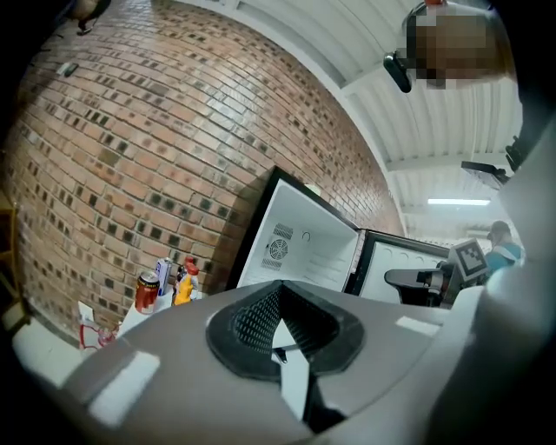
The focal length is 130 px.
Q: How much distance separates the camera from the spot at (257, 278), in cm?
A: About 47.8 cm.
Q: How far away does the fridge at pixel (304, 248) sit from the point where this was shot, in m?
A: That's 0.585 m.
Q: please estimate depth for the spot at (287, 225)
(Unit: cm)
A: Close to 53.0 cm.
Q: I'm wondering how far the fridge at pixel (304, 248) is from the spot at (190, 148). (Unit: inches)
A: Close to 25.6 in.
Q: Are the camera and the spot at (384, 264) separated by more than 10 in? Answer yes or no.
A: Yes
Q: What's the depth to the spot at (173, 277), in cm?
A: Estimated at 42.7 cm.
